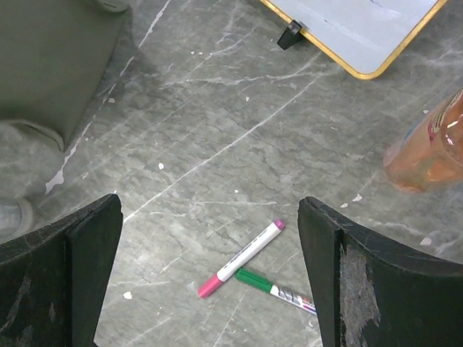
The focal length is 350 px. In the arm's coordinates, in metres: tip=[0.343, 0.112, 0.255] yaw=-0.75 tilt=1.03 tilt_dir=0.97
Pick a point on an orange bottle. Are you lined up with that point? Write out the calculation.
Orange bottle: pixel (451, 147)
Spot straight below the gripper: (273, 202)
Offset right in the image ≈ 0.124 m
Offset up in the image ≈ 0.034 m
Image right, in the arm's axes = (cos(yaw), sin(yaw)) = (cos(-0.75), sin(-0.75)) = (0.732, -0.682)
Image up, in the arm's axes = (-sin(yaw), cos(yaw)) = (0.682, 0.732)
Move = offset right * image right + offset up * image up = 0.124 * (0.732, -0.682) + 0.034 * (0.682, 0.732) = (0.114, -0.060) m
Target = tip + move = (0.343, 0.112) + (0.114, -0.060) = (0.457, 0.052) m
Distance to move = sqrt(0.114^2 + (-0.060)^2) = 0.129 m
Lined up (within 0.02 m)? 0.129 >= 0.02, so no
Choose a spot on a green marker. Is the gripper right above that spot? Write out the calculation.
Green marker: pixel (244, 276)
Spot straight below the gripper: (273, 202)
Offset right in the image ≈ -0.030 m
Offset up in the image ≈ -0.079 m
Image right, in the arm's axes = (cos(yaw), sin(yaw)) = (cos(-0.75), sin(-0.75)) = (0.732, -0.682)
Image up, in the arm's axes = (-sin(yaw), cos(yaw)) = (0.682, 0.732)
Move = offset right * image right + offset up * image up = -0.030 * (0.732, -0.682) + (-0.079) * (0.682, 0.732) = (-0.076, -0.037) m
Target = tip + move = (0.343, 0.112) + (-0.076, -0.037) = (0.267, 0.075) m
Distance to move = sqrt((-0.076)^2 + (-0.037)^2) = 0.085 m
Lined up (within 0.02 m)? 0.085 >= 0.02, so no
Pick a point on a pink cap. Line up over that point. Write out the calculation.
Pink cap: pixel (205, 290)
Spot straight below the gripper: (273, 202)
Offset right in the image ≈ -0.075 m
Offset up in the image ≈ -0.097 m
Image right, in the arm's axes = (cos(yaw), sin(yaw)) = (cos(-0.75), sin(-0.75)) = (0.732, -0.682)
Image up, in the arm's axes = (-sin(yaw), cos(yaw)) = (0.682, 0.732)
Move = offset right * image right + offset up * image up = -0.075 * (0.732, -0.682) + (-0.097) * (0.682, 0.732) = (-0.121, -0.020) m
Target = tip + move = (0.343, 0.112) + (-0.121, -0.020) = (0.222, 0.092) m
Distance to move = sqrt((-0.121)^2 + (-0.020)^2) = 0.123 m
Lined up before moving (within 0.02 m)? 0.123 >= 0.02, so no
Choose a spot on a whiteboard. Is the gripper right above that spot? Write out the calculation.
Whiteboard: pixel (360, 3)
Spot straight below the gripper: (273, 202)
Offset right in the image ≈ 0.093 m
Offset up in the image ≈ 0.193 m
Image right, in the arm's axes = (cos(yaw), sin(yaw)) = (cos(-0.75), sin(-0.75)) = (0.732, -0.682)
Image up, in the arm's axes = (-sin(yaw), cos(yaw)) = (0.682, 0.732)
Move = offset right * image right + offset up * image up = 0.093 * (0.732, -0.682) + 0.193 * (0.682, 0.732) = (0.200, 0.078) m
Target = tip + move = (0.343, 0.112) + (0.200, 0.078) = (0.543, 0.190) m
Distance to move = sqrt(0.200^2 + 0.078^2) = 0.215 m
Lined up (within 0.02 m)? 0.215 >= 0.02, so no
